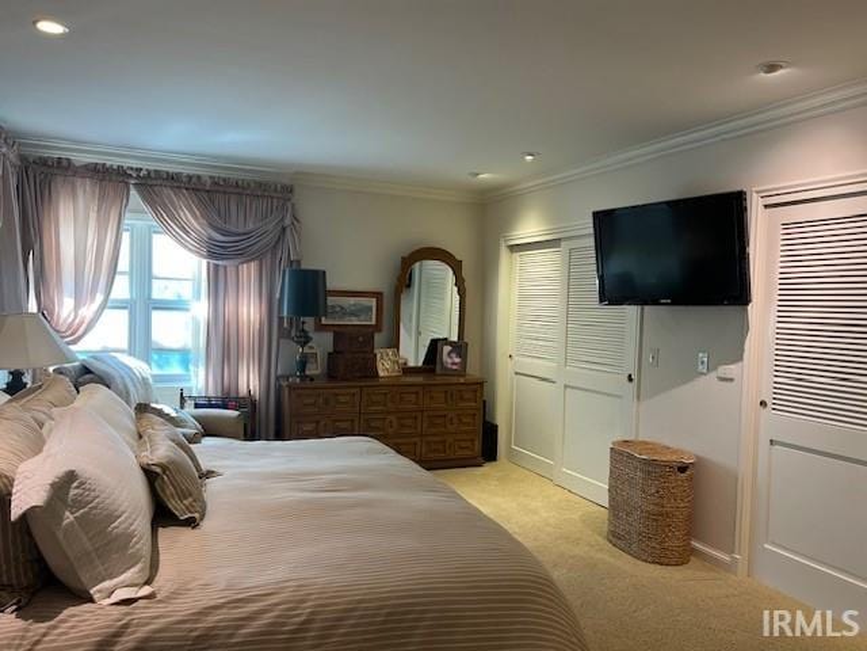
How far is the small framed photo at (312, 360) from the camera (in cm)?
522.7
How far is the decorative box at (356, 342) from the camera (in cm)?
531.6
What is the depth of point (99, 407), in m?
2.382
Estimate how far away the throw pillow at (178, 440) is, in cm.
251.0
